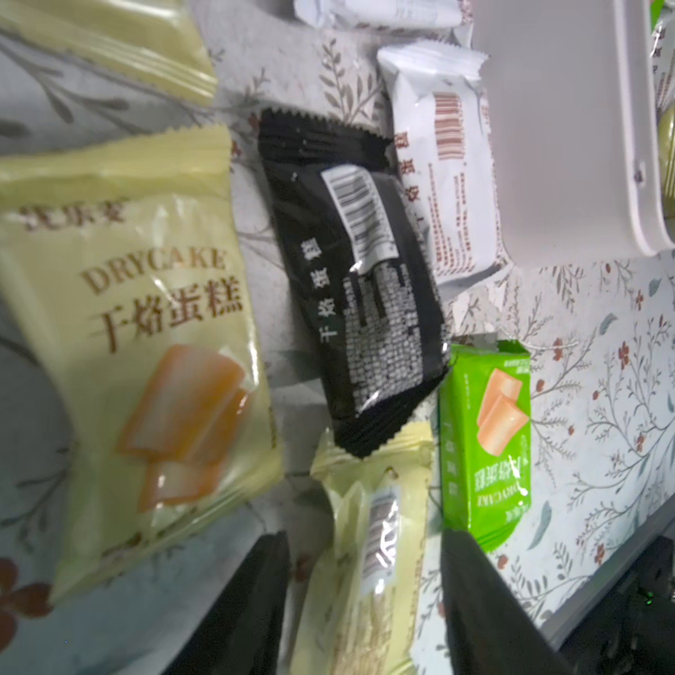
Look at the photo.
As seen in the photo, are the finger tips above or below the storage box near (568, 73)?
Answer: Below
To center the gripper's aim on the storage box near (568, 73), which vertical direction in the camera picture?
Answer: Up
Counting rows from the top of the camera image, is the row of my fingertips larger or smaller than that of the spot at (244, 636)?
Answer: Smaller
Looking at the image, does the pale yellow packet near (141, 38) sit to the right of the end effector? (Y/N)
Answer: N
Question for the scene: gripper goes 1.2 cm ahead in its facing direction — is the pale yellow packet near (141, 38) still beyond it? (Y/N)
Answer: Y
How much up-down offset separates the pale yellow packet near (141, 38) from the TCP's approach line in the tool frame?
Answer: 10.3 cm up
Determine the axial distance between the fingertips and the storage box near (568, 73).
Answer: 9.4 cm
